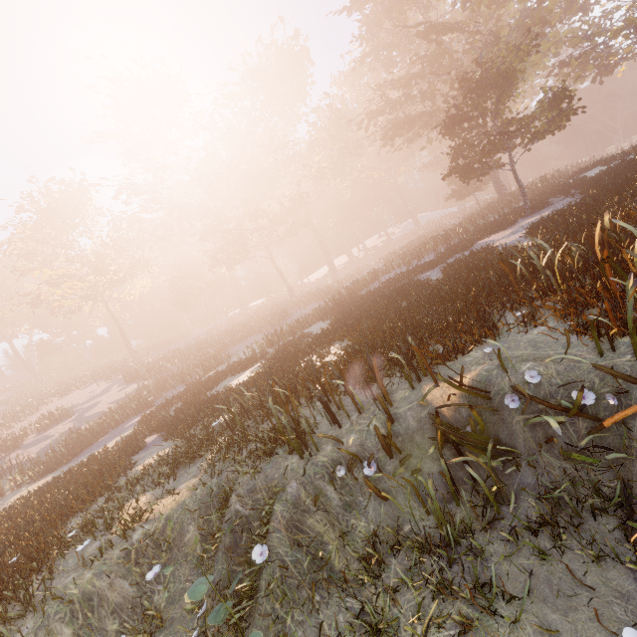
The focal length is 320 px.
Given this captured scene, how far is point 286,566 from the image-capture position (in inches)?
172

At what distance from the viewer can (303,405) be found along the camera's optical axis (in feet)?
25.5

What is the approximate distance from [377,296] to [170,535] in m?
14.8

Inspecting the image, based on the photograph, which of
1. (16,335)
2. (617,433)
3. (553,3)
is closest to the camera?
(617,433)

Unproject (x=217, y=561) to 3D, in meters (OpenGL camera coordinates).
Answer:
(-1.69, -4.08, -5.34)

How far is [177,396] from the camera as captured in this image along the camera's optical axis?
21500 mm

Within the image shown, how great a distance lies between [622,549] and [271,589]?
4.08 metres

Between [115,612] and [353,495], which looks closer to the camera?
[353,495]

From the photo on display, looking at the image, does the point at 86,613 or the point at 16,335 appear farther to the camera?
the point at 16,335

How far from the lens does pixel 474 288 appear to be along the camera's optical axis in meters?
9.43

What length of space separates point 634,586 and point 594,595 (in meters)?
0.35

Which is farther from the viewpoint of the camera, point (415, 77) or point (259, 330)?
point (259, 330)

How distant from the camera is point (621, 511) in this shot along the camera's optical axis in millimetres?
3545

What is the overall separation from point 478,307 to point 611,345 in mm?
3543

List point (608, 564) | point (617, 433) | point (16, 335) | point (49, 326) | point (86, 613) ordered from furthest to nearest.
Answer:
1. point (16, 335)
2. point (49, 326)
3. point (86, 613)
4. point (617, 433)
5. point (608, 564)

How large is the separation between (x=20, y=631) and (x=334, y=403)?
618cm

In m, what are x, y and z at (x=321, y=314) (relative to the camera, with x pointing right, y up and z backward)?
(0.27, 0.35, -25.00)

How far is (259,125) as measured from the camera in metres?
44.5

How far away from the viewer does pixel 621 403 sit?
386cm

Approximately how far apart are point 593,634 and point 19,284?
9103 cm

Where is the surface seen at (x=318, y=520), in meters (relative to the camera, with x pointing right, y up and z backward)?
(-0.01, -3.07, -4.84)

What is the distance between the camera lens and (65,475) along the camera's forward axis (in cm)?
1415

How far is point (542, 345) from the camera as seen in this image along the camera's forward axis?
17.3 ft
